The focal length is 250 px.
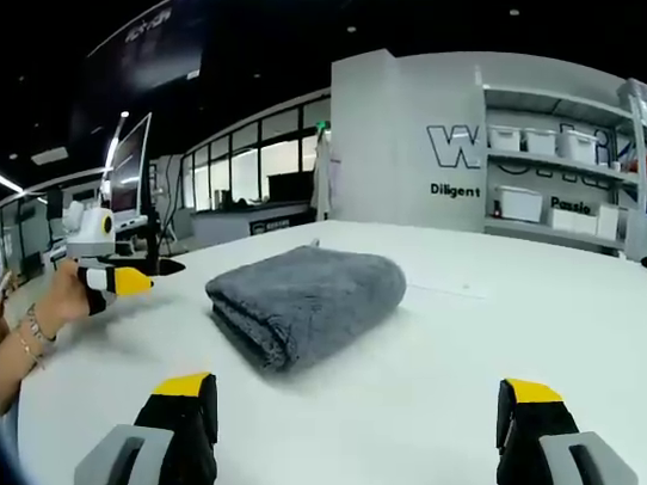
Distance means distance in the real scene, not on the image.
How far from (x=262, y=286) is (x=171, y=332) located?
14.1 centimetres

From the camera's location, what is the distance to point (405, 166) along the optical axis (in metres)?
2.511

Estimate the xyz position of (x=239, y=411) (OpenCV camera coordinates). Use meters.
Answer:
(-0.066, 0.121, 0.148)

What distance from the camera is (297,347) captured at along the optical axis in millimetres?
176

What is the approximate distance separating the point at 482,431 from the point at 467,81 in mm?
2906

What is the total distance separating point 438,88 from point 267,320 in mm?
2854

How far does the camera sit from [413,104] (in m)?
2.308

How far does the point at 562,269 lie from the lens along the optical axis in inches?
15.33

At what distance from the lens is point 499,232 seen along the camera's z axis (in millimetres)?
1884

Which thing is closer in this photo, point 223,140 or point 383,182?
point 383,182

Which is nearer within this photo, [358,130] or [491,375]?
[491,375]

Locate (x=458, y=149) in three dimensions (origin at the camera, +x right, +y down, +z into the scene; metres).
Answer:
(1.319, -0.964, 2.154)

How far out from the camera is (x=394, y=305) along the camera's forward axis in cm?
27.2

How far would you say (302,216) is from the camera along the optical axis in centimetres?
275.2

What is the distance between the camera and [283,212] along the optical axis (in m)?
2.550

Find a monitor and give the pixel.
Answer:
(127, 183)

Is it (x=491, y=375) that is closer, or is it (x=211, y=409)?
(x=211, y=409)

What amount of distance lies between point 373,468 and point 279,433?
0.065m
